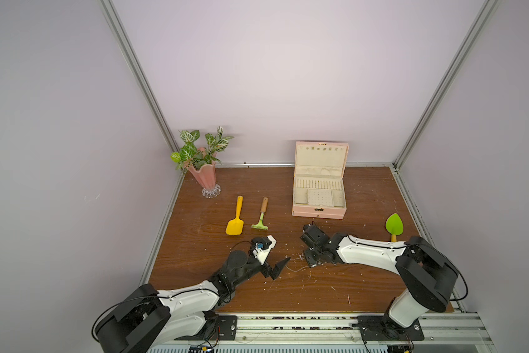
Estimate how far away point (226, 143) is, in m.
0.939
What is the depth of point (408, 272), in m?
0.450
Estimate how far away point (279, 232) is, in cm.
98.0
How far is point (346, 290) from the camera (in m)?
0.830
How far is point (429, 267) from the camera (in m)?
0.486
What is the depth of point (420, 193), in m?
1.161
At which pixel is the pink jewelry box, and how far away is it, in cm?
(320, 189), 104.9 cm
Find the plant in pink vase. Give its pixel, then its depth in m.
(202, 162), 0.966 m
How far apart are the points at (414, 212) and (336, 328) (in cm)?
66.0
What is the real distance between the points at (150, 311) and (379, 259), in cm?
51.5
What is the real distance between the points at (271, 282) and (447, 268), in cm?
56.7
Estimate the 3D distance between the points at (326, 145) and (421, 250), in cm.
60.0
